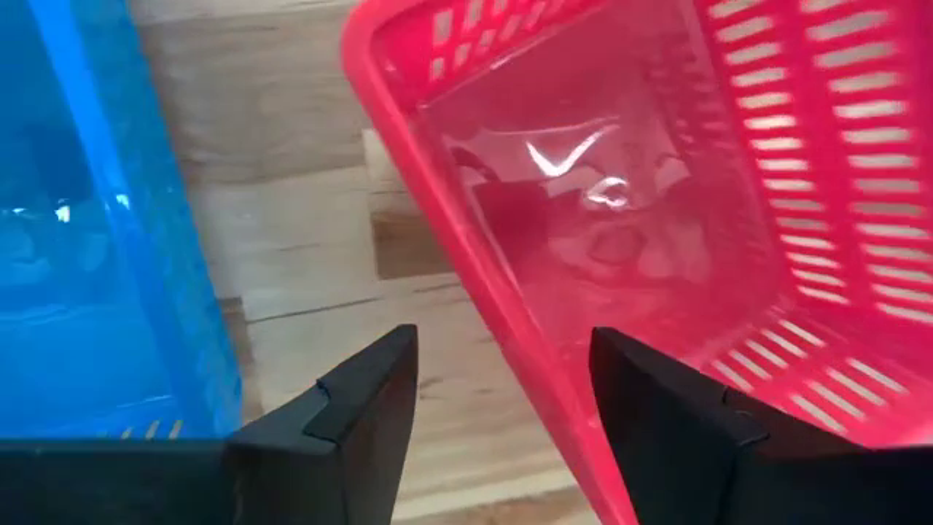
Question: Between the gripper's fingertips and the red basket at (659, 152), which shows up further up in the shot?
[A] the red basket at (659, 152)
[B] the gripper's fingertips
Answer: A

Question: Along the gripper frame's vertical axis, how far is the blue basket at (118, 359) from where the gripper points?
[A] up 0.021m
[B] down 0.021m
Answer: B

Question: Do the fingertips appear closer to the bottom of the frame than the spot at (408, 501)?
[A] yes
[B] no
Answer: B

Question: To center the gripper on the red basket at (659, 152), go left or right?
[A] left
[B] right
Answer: B

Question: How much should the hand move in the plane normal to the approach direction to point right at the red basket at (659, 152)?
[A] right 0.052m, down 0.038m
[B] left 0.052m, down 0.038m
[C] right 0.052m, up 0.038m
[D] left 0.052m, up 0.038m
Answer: C

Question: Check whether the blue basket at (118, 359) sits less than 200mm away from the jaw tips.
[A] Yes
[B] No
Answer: A

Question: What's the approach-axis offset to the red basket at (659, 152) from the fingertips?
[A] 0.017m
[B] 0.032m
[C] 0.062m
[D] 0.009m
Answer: C

